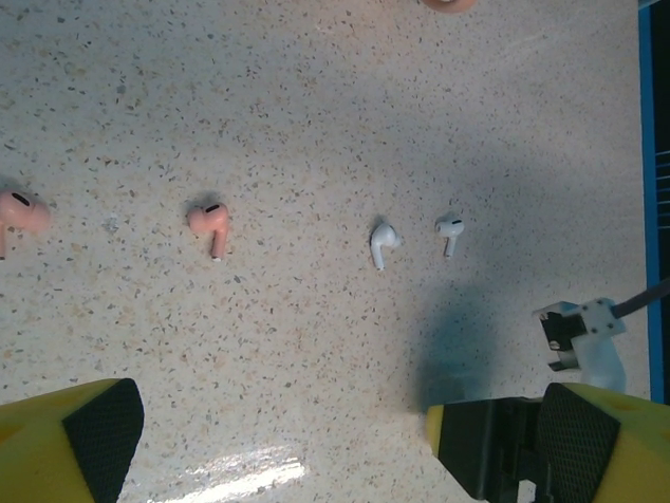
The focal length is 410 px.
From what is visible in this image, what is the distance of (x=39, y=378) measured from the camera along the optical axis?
0.19 metres

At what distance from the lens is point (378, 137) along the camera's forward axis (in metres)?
0.31

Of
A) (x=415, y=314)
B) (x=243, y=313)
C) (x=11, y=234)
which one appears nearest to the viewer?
(x=11, y=234)

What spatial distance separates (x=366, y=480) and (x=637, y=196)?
0.53m

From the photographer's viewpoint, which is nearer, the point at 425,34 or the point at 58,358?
the point at 58,358

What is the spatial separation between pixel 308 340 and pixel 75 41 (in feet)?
0.68

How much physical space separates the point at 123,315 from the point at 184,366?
42 millimetres

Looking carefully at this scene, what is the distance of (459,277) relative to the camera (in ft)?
1.14

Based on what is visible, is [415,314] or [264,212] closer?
[264,212]

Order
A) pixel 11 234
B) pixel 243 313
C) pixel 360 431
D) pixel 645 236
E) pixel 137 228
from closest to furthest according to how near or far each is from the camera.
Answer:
pixel 11 234 → pixel 137 228 → pixel 243 313 → pixel 360 431 → pixel 645 236

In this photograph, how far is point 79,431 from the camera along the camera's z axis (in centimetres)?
7.7

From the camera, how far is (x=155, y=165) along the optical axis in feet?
0.72

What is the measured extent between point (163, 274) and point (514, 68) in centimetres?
38.3

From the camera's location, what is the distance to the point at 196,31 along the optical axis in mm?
235

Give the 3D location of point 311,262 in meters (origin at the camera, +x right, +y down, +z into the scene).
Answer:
(-0.016, 0.007, 0.270)

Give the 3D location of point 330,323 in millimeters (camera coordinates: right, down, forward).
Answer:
(-3, 48, 276)

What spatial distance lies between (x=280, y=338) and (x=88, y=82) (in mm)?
173

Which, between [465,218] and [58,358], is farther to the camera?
[465,218]

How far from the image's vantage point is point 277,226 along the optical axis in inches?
10.14

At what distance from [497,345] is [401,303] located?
124 millimetres

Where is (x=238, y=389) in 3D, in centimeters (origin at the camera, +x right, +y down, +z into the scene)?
(-5.6, 8.0, 23.9)

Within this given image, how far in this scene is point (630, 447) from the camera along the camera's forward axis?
0.232ft

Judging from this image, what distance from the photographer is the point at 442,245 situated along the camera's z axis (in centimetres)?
33.8
